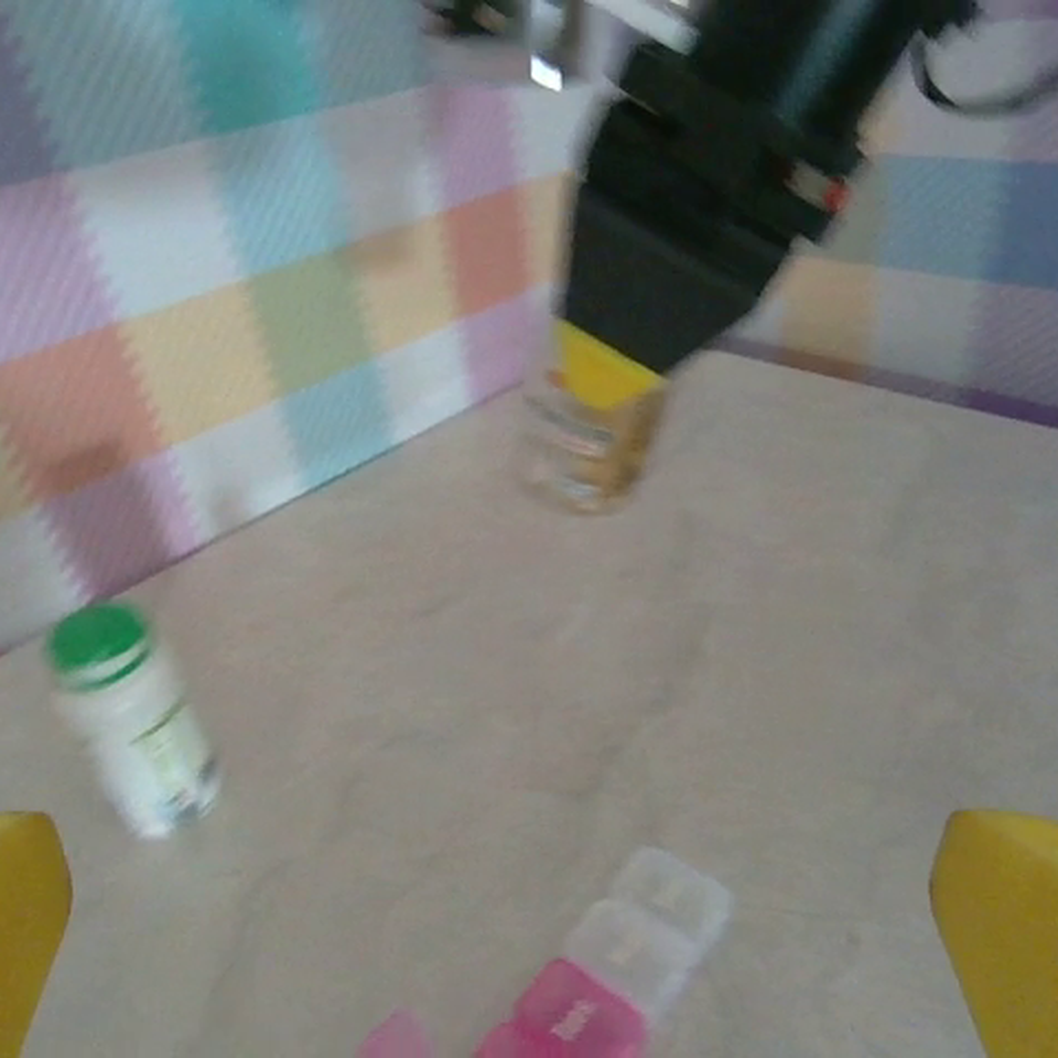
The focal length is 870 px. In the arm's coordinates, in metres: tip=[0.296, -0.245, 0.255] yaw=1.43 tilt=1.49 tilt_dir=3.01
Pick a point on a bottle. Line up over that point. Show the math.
Bottle: pixel (120, 695)
Where the gripper would land: below the image
Error right in the image ~ -0.171 m
Error up in the image ~ 0.211 m
Image right, in the arm's axes = (cos(yaw), sin(yaw)) = (cos(1.43), sin(1.43)) = (0.140, 0.990)
Image up, in the arm's axes = (-sin(yaw), cos(yaw)) = (-0.990, 0.140)
Move = error right * image right + error up * image up = -0.171 * (0.140, 0.990) + 0.211 * (-0.990, 0.140) = (-0.233, -0.140) m
Target = tip + move = (0.296, -0.245) + (-0.233, -0.140) = (0.063, -0.385) m
Length of the move = sqrt((-0.233)**2 + (-0.140)**2) = 0.272 m
Lined up before moving (within 0.02 m)? 0.272 >= 0.02, so no
